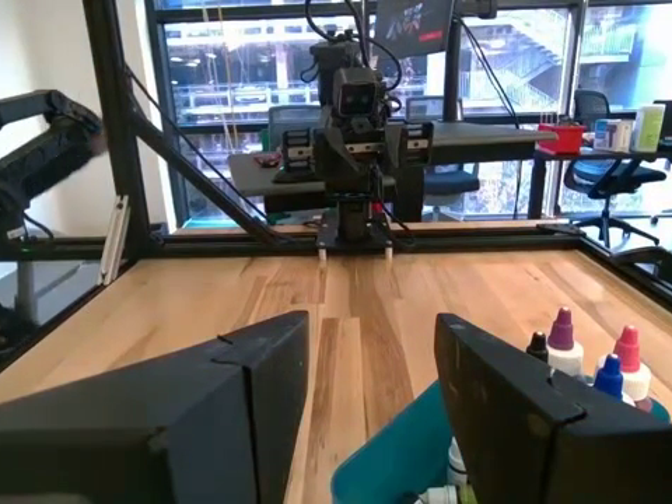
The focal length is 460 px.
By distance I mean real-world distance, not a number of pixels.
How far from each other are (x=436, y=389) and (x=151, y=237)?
1.942 feet

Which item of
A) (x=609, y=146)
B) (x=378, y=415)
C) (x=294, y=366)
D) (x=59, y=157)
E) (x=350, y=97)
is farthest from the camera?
(x=609, y=146)

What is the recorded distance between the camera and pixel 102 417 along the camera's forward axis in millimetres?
48

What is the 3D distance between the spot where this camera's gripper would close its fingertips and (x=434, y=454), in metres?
0.236

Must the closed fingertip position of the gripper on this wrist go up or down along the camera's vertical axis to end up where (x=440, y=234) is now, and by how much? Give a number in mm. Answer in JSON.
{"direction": "up", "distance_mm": 49}

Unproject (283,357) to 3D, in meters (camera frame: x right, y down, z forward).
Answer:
(-0.009, 0.019, 0.082)

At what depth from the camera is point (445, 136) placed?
1091 millimetres

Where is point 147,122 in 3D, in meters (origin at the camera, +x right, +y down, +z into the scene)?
(-0.291, -0.201, 0.701)

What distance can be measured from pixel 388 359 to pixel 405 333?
53 mm

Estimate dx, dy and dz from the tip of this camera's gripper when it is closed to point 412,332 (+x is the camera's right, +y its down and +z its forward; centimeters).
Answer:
(7.4, 7.0, 39.1)

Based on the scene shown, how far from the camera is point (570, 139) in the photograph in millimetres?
2203

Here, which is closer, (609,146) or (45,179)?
(45,179)

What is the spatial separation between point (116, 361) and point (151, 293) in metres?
0.174

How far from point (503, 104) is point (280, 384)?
3.453 metres

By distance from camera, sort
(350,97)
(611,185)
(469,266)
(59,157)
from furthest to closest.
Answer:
(611,185) → (59,157) → (469,266) → (350,97)

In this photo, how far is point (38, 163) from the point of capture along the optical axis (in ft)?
2.691

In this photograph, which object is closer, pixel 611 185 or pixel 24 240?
pixel 24 240

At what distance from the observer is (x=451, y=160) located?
41.84 inches

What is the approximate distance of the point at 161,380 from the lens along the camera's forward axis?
0.060 m

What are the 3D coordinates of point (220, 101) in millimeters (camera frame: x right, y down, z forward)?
(-841, -1098, 3310)

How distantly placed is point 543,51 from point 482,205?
110.1cm

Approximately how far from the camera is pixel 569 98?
311.4 centimetres

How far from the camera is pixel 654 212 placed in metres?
3.354

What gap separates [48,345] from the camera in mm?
498

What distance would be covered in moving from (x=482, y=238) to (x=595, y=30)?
9.968ft

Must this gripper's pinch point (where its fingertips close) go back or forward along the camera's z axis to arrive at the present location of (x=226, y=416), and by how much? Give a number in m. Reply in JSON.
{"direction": "back", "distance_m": 0.051}

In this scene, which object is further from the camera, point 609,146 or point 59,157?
point 609,146
